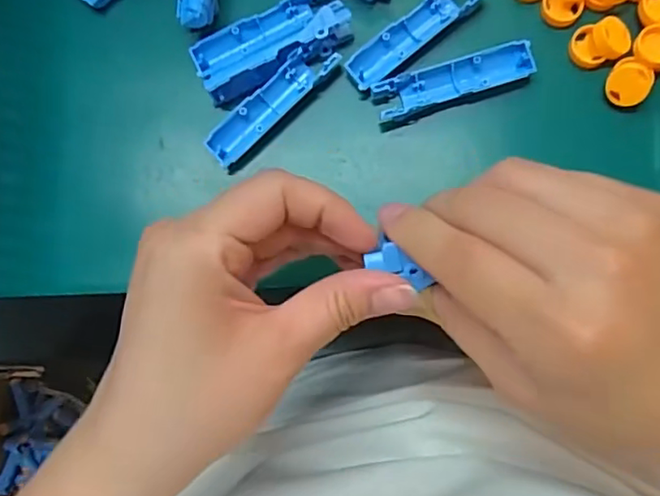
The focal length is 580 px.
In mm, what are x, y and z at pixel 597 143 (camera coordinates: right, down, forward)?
(142, -55, 303)

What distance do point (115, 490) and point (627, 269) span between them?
0.586ft

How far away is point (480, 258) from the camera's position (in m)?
0.18

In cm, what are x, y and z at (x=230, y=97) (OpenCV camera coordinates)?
(-5.0, -7.6, 29.0)

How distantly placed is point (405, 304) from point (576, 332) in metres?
0.06

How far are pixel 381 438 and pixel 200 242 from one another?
0.17 metres

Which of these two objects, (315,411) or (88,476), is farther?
(315,411)

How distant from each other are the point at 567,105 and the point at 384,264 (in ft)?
0.53

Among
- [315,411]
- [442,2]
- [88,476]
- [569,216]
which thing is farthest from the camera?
[315,411]

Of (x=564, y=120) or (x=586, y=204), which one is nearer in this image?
(x=586, y=204)

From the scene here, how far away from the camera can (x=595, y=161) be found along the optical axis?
12.04 inches

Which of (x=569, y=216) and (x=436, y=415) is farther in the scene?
(x=436, y=415)

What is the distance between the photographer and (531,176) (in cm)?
19.2

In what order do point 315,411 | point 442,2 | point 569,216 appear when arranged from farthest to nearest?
point 315,411, point 442,2, point 569,216

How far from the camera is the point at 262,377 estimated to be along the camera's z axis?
0.19 metres

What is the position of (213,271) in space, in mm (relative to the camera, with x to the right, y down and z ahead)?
(-37, 8, 187)

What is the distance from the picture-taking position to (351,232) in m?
0.21

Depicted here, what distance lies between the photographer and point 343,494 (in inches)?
11.12

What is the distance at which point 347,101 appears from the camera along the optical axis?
30.6cm

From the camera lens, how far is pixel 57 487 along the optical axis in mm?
206

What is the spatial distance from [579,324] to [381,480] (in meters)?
0.17

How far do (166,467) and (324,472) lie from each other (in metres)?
0.12

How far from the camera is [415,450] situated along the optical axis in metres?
0.30
